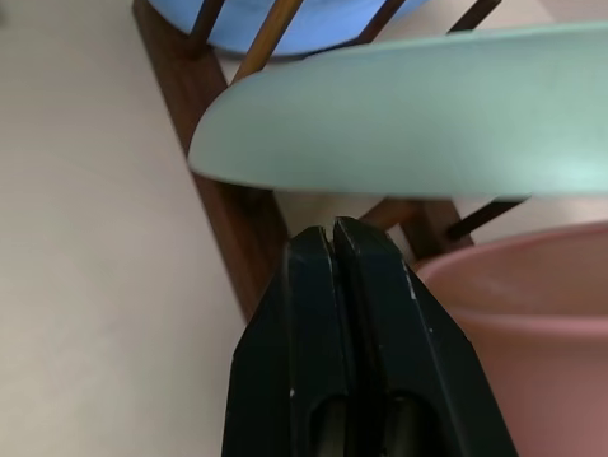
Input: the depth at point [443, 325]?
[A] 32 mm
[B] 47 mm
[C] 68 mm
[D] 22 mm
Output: C
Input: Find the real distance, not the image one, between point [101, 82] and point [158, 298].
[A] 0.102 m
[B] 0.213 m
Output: A
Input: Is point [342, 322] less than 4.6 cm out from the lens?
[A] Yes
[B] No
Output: B
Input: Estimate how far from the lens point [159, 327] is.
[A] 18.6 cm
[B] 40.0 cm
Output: A
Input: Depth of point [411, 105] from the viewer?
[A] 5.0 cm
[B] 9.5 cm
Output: B
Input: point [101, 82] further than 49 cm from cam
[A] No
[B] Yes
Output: A
